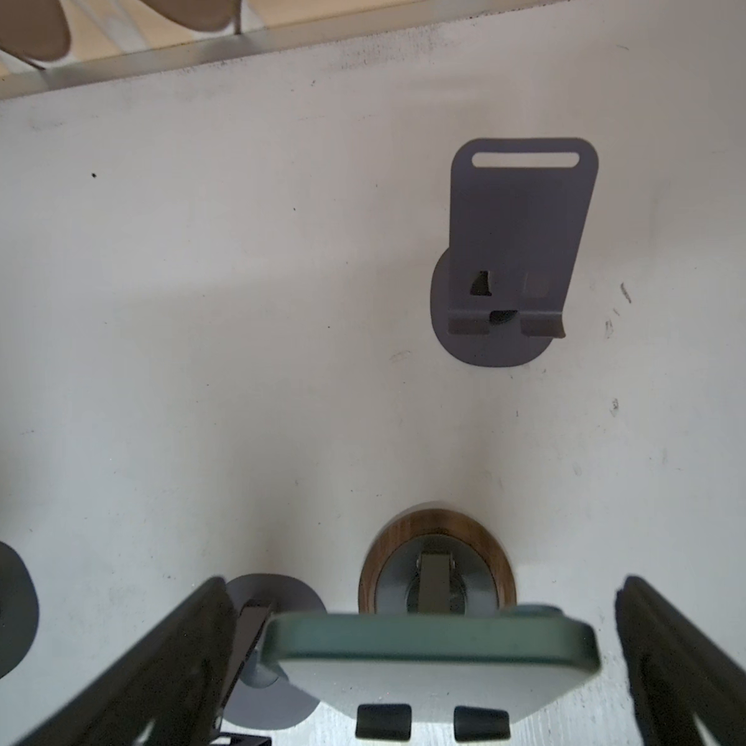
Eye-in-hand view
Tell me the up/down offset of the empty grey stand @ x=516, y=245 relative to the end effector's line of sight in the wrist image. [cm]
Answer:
5.0 up
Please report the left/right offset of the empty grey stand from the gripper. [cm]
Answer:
4.2 right
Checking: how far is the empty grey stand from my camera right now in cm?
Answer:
18.5
